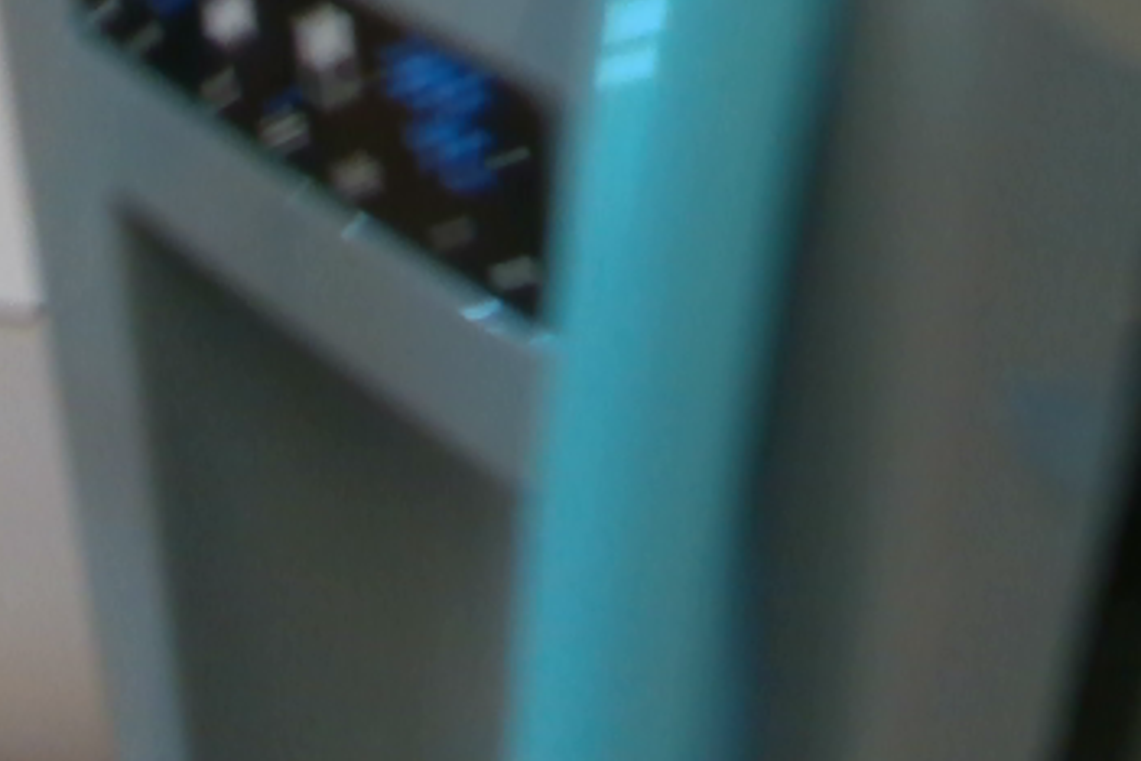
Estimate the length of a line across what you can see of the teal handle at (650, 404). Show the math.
Physical span ≈ 2.0 cm
Edges: (553, 391), (759, 419)
Apparent span = √((759 − 553)² + (419 − 391)²) = 208 px
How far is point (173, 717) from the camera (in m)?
0.330
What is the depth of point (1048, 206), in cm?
18.9
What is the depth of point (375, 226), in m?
0.231
